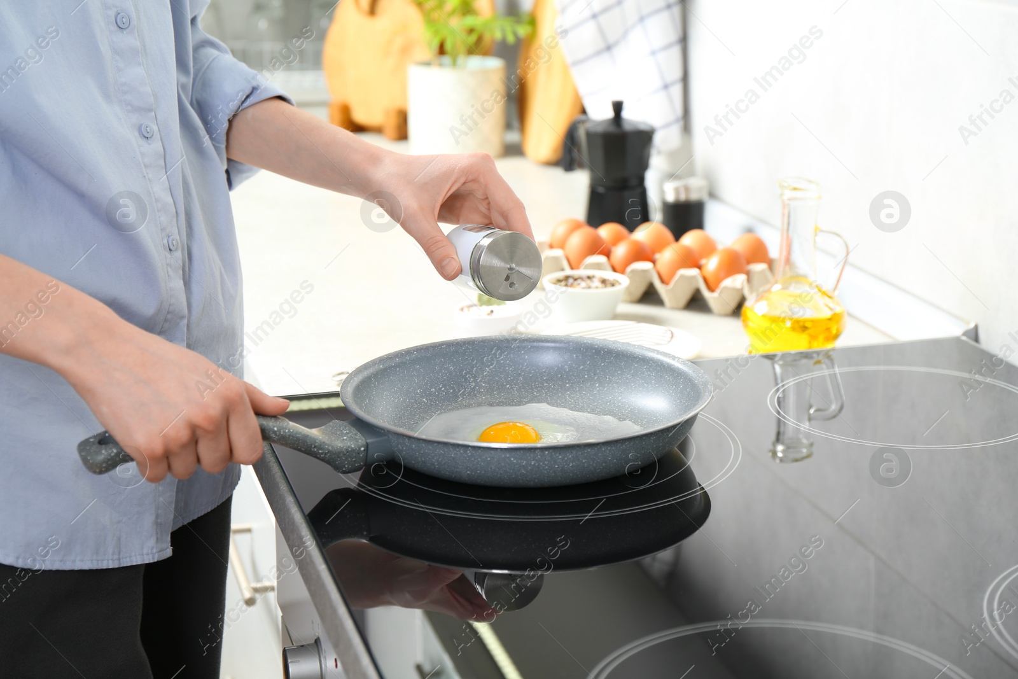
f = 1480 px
<question>What's the camera depth reading for the shirt sleeve at (225, 95)? A rough figure will do. Use a full sentence.</question>
<answer>The shirt sleeve at (225, 95) lies at roughly 1.15 m from the camera.</answer>
<question>How far into the scene is the white flower pot, counting from the camera? A rough figure will do. Use a full sentence.</question>
<answer>From where the picture was taken, the white flower pot is about 2.19 m away.</answer>
<question>Looking at this photo, what's the depth of the egg in pan at (525, 426)? A rough figure will do. Use a full sentence.</question>
<answer>As far as I can tell, the egg in pan at (525, 426) is 1.07 m from the camera.</answer>
<question>real length of the egg in pan at (525, 426)? A rough figure will do. Use a full sentence.</question>
<answer>The length of the egg in pan at (525, 426) is about 0.16 m.</answer>
